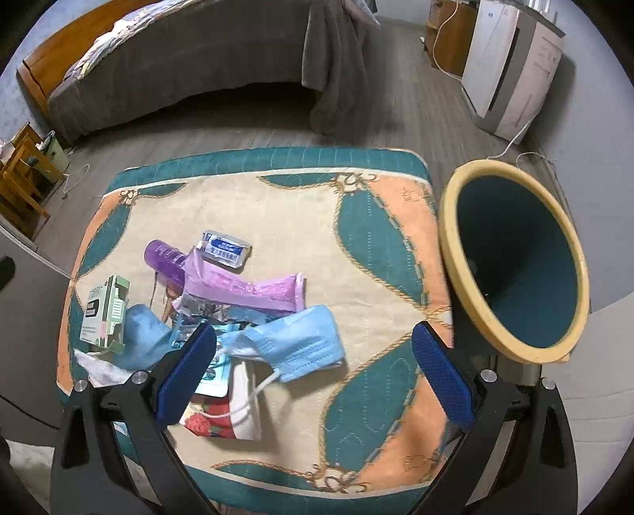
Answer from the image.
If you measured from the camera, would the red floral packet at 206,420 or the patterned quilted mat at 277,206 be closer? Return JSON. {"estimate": "red floral packet"}
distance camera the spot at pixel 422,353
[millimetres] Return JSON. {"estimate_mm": 95}
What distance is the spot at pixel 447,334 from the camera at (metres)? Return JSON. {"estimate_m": 0.187}
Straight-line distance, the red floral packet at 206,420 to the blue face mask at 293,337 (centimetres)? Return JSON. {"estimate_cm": 9.6}
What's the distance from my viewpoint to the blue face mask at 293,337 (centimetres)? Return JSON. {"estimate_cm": 16.9}
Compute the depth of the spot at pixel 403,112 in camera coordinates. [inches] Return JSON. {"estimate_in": 27.9}
